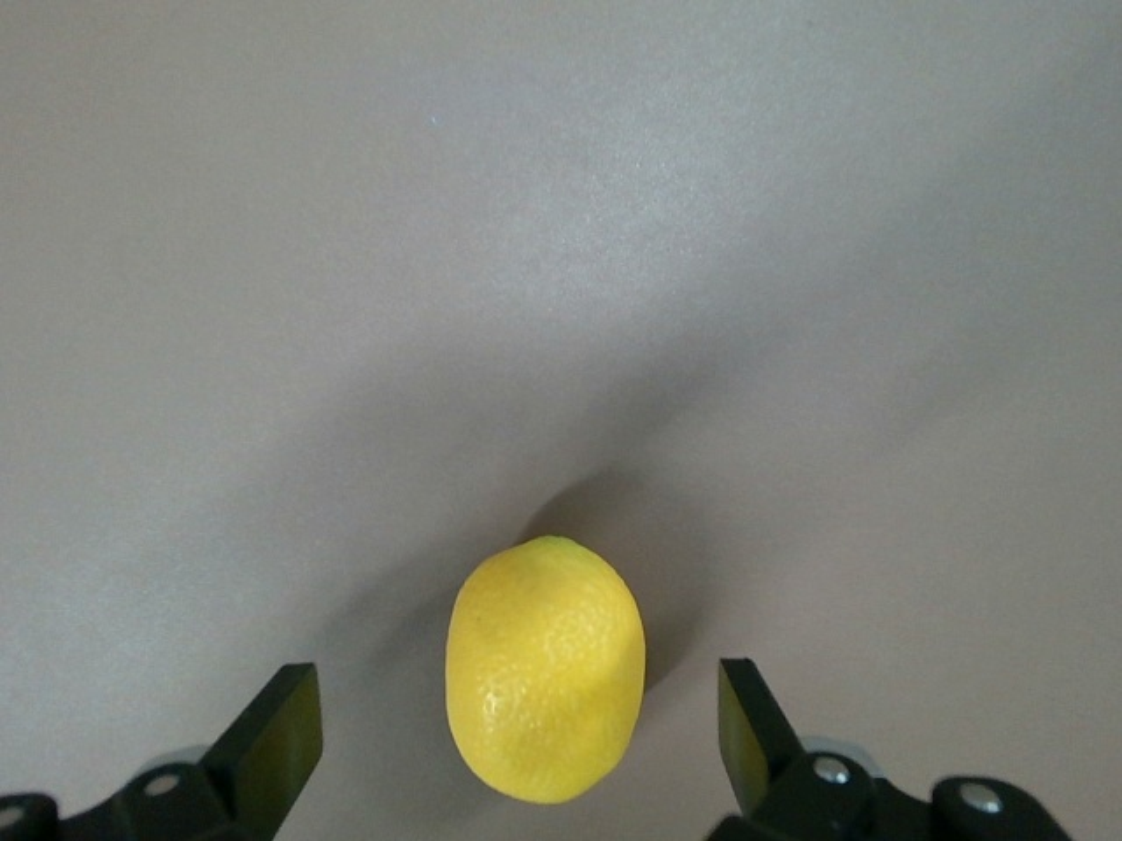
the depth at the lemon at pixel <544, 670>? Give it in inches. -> About 7.5 in.
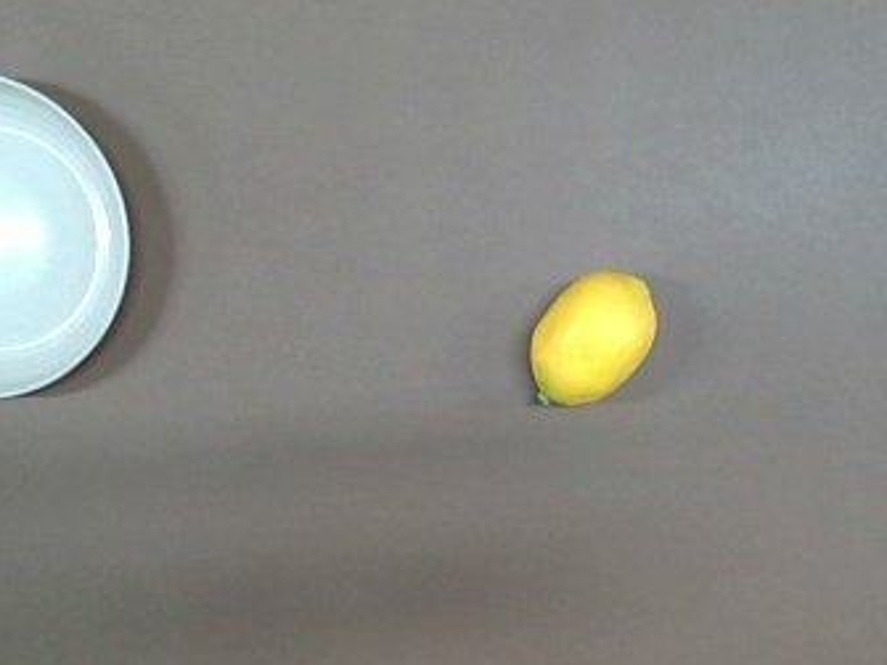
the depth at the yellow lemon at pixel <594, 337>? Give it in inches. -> About 23.1 in.
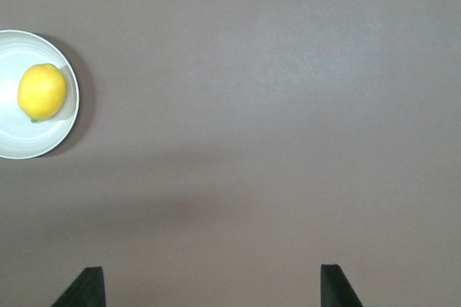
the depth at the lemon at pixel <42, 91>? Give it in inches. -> About 20.8 in.
